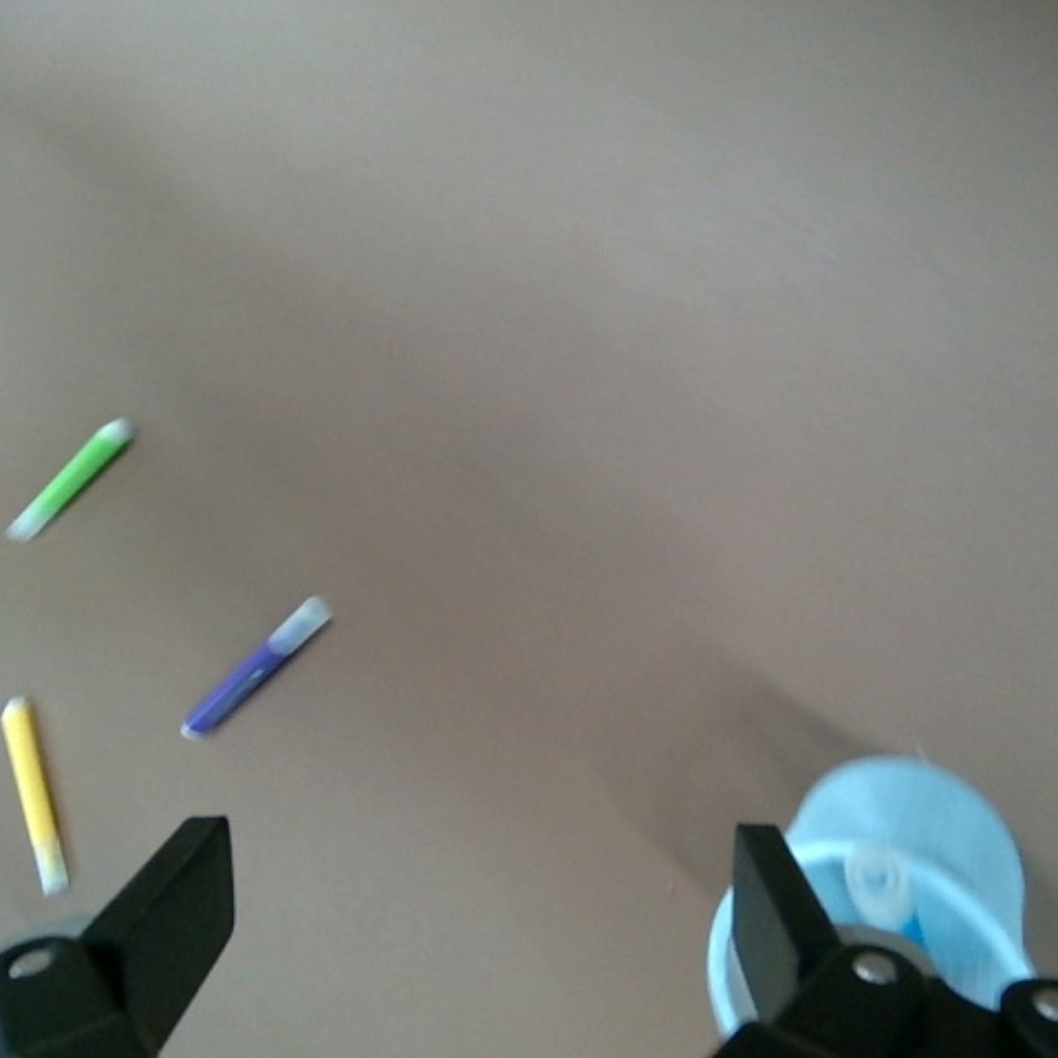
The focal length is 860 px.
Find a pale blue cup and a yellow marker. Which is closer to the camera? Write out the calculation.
Pale blue cup: pixel (922, 878), depth ≈ 22.4 cm
Yellow marker: pixel (34, 794), depth ≈ 58.8 cm
Compare the depths: 22.4 < 58.8
Answer: pale blue cup
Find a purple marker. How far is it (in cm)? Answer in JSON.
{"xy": [252, 668], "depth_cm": 47.2}
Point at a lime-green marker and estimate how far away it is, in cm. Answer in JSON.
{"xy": [69, 479], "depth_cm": 56.2}
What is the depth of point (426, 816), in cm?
42.5
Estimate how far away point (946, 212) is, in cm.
30.1
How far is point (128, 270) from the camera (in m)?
0.532
